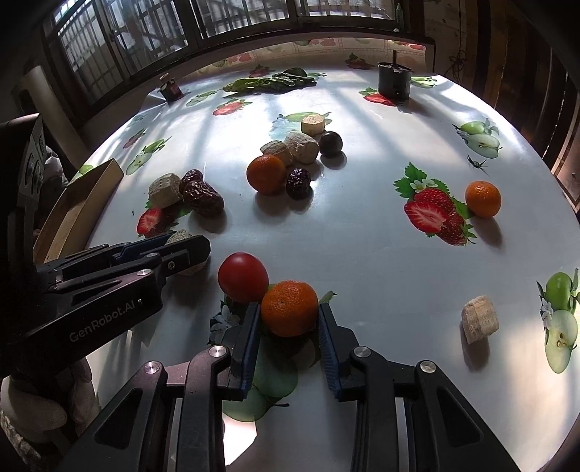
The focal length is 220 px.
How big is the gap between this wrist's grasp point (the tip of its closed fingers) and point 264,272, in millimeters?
28

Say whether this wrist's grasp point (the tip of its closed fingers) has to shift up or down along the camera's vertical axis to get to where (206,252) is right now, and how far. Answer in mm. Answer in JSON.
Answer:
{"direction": "up", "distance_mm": 35}

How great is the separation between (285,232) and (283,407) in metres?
0.119

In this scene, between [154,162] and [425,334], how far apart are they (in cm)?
37.5

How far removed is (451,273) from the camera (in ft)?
0.402

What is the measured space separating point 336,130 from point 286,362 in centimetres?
24.3

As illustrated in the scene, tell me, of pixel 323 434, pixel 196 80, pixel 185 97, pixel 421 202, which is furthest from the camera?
pixel 196 80

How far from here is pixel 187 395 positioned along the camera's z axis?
0.178ft

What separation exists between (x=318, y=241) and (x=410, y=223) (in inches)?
2.87

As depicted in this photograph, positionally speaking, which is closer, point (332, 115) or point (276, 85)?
point (332, 115)

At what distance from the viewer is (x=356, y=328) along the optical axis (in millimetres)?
120

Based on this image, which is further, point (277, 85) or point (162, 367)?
point (277, 85)

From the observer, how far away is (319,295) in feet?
0.443

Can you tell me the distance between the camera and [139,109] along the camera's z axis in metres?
1.094

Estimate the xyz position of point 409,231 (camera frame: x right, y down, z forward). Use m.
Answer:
(0.090, -0.014, 0.146)

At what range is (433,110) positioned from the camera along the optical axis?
24.7 cm

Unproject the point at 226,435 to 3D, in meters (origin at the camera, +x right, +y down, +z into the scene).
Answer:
(-0.036, 0.110, 0.096)

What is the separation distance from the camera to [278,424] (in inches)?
3.84

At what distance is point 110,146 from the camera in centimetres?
40.8

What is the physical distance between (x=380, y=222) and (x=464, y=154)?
0.568 feet

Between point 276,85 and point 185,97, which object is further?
point 185,97

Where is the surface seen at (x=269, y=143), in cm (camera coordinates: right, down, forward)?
(-1.6, -10.0, 18.9)

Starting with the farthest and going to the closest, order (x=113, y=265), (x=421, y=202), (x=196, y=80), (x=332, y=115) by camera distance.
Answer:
1. (x=196, y=80)
2. (x=332, y=115)
3. (x=421, y=202)
4. (x=113, y=265)

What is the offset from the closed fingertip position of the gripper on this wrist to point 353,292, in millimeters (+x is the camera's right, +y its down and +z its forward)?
(41, -11, 3)

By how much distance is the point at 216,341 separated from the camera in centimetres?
12.9

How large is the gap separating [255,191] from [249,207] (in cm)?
1.9

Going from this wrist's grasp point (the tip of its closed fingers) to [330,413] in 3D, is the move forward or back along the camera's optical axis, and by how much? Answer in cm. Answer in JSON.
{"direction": "back", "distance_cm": 3.3}
